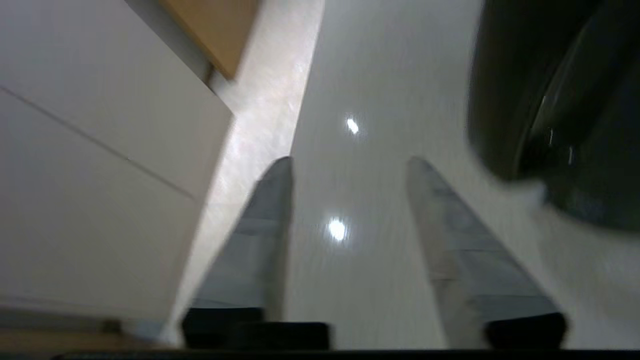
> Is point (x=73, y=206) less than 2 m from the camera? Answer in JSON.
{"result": true}
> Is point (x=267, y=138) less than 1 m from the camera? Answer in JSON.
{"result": false}
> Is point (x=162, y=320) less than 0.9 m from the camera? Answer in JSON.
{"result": false}
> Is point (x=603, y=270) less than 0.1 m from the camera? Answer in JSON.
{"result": false}
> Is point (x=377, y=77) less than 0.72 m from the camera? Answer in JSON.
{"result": true}
